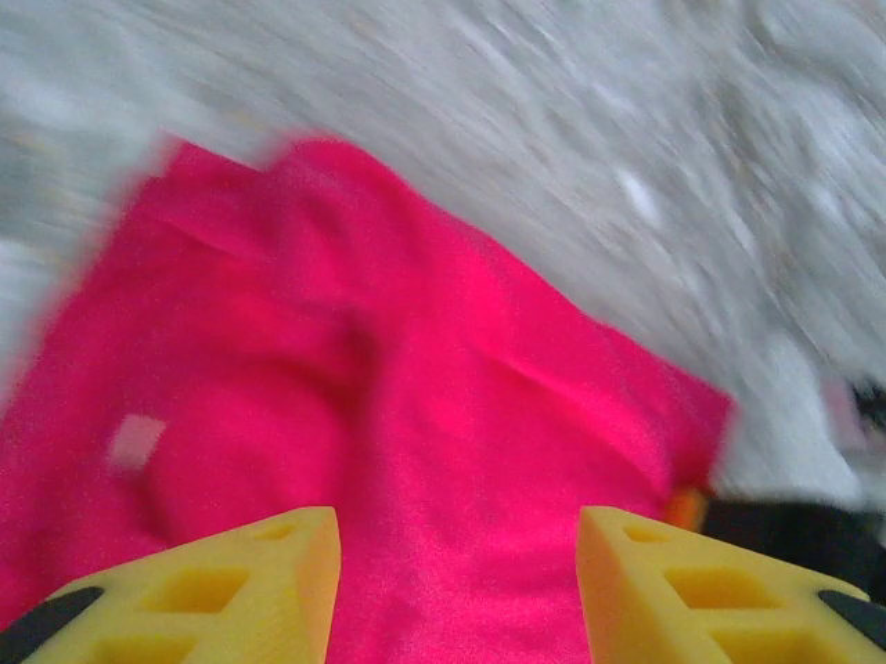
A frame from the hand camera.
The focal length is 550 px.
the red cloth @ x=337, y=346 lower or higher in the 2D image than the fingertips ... Higher.
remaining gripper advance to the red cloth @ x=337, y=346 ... 12.7 centimeters.
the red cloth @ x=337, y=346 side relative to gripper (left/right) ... Left.
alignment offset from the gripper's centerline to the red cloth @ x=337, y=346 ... 4.8 centimeters left, 2.8 centimeters down.
